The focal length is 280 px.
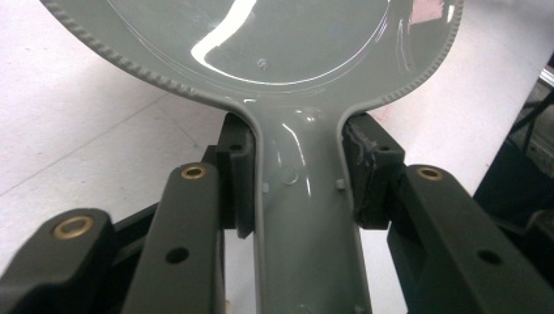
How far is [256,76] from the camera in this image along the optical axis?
0.116m

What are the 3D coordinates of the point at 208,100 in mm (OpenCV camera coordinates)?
(-20, -17, 86)

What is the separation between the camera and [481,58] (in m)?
0.268

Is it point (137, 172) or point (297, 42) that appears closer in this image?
point (297, 42)

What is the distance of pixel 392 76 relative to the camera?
0.364 ft

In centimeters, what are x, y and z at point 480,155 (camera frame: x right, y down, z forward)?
(15.7, -0.1, 21.5)

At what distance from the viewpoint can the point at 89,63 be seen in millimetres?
190

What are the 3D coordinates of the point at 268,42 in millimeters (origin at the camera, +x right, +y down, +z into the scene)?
(-3, -49, 120)

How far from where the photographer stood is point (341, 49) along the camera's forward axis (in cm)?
12.6

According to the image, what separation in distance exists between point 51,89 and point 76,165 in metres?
0.058

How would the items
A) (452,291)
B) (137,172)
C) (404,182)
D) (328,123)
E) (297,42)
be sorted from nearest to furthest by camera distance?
(452,291), (404,182), (328,123), (297,42), (137,172)

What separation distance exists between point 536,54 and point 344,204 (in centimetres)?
33.8

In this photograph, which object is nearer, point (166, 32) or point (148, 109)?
point (166, 32)

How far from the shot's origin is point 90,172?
15.9 centimetres

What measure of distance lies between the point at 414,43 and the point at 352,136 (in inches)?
2.47

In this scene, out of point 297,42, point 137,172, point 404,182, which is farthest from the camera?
point 137,172

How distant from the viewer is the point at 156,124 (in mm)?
179

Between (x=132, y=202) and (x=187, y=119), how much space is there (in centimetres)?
6.1

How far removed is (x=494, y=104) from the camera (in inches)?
9.55

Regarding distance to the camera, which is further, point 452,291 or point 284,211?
point 284,211

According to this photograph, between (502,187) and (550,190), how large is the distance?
0.215 feet

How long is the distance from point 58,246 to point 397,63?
12.3cm

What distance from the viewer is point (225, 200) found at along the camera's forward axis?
3.14 inches
